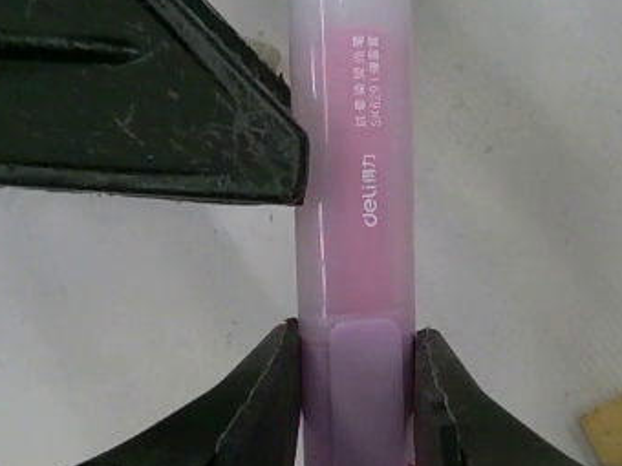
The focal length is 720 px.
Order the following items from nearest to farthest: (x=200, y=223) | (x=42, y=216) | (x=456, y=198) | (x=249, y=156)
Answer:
(x=249, y=156)
(x=456, y=198)
(x=200, y=223)
(x=42, y=216)

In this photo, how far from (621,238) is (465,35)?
11.2 cm

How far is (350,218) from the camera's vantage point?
0.447 ft

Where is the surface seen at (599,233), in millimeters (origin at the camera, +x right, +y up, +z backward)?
(107, 0, -257)

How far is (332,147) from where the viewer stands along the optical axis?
0.14 m

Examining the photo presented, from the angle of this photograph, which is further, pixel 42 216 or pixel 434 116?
pixel 42 216

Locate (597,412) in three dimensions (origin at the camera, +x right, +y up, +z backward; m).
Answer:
(0.096, -0.060, -0.229)

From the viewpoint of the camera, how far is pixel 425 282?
28.2cm

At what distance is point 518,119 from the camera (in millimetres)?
284

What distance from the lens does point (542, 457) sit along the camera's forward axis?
0.260ft

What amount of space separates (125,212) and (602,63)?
228 millimetres

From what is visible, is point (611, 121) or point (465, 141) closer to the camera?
point (611, 121)

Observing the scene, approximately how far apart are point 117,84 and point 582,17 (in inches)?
8.76

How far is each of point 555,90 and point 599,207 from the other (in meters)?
0.05

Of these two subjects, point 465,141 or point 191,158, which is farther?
point 465,141

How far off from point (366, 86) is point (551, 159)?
0.523 feet

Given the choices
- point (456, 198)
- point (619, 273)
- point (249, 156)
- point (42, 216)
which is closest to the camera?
point (249, 156)

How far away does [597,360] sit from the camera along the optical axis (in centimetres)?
24.5

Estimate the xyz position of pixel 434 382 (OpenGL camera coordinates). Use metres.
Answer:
(0.019, -0.023, -0.109)

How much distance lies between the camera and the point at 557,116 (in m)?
0.28

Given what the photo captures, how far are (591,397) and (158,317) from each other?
19.2 cm

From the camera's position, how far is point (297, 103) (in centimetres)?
14.1

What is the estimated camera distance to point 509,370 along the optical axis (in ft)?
0.84
